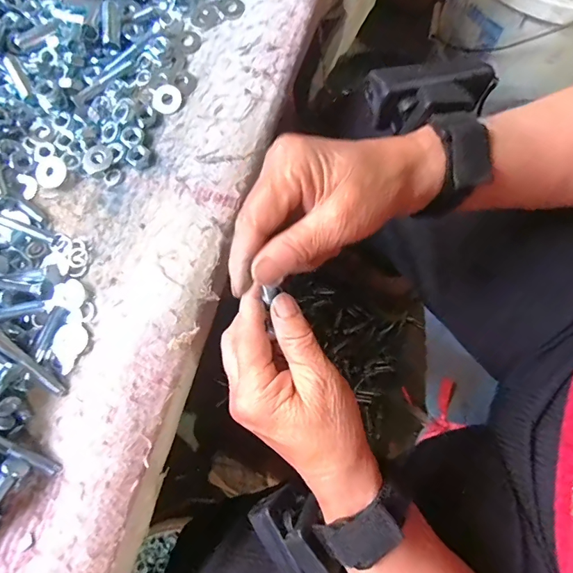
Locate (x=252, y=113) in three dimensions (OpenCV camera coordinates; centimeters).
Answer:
(-2.6, -13.2, 30.4)

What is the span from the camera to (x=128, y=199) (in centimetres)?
29.6

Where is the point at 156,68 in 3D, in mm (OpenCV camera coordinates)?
(-105, -176, 323)

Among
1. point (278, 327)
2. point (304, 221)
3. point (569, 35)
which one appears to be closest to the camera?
point (304, 221)

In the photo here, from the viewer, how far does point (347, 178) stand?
20.2 cm

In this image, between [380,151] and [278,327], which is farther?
[278,327]

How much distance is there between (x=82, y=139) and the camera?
0.994ft

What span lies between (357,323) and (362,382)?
10.8 centimetres

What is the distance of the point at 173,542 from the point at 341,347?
401 millimetres

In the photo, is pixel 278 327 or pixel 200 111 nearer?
pixel 278 327

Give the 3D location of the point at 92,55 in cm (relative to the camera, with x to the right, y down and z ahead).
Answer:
(-15.6, -18.6, 32.1)

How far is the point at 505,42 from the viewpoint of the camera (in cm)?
61.6

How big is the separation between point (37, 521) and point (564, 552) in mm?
319

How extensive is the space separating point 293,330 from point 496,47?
0.653 meters

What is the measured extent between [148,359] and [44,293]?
0.087m

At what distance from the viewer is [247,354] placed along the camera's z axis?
225 millimetres

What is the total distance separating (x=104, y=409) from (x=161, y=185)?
16.0 cm

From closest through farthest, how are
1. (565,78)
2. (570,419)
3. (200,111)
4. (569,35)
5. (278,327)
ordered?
(278,327) < (570,419) < (200,111) < (569,35) < (565,78)

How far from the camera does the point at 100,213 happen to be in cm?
29.3

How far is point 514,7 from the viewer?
558mm

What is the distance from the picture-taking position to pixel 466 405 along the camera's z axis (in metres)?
0.410

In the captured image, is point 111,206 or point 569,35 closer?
point 111,206

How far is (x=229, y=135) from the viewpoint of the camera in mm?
300
